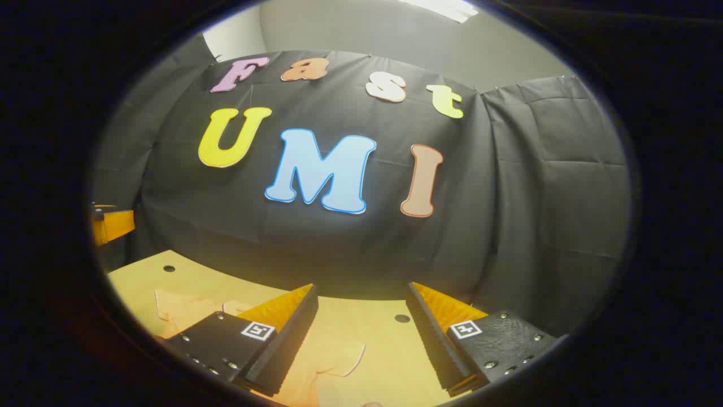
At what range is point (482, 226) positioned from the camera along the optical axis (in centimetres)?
67.4

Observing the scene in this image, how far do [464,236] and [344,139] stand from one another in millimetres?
644

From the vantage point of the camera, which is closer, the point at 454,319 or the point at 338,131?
the point at 454,319

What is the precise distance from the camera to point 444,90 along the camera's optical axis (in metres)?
0.727

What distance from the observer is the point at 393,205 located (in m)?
0.628

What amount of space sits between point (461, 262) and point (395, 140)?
634 mm

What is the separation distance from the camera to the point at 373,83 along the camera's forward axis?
2.156 feet

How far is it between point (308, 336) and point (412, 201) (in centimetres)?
59.1

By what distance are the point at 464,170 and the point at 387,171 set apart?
0.358 meters

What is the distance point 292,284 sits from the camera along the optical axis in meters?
0.555

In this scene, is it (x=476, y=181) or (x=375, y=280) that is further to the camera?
(x=476, y=181)

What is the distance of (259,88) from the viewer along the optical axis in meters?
0.551

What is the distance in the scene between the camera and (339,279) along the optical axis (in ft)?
1.935

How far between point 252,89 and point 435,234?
110.5 centimetres

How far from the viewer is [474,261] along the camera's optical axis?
26.24 inches

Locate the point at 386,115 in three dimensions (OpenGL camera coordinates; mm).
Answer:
(98, 433, -648)

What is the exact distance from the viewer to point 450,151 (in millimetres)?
685

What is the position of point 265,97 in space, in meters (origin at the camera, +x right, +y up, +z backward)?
(-0.425, 0.546, -0.558)

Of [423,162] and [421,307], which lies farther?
[423,162]

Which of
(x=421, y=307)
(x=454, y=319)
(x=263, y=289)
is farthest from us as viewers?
(x=263, y=289)

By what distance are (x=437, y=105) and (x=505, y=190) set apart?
0.559 m

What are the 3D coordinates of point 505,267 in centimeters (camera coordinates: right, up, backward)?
(59.6, -28.1, -53.5)

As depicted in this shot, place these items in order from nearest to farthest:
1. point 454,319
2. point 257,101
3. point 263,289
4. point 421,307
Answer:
point 454,319 < point 421,307 < point 263,289 < point 257,101
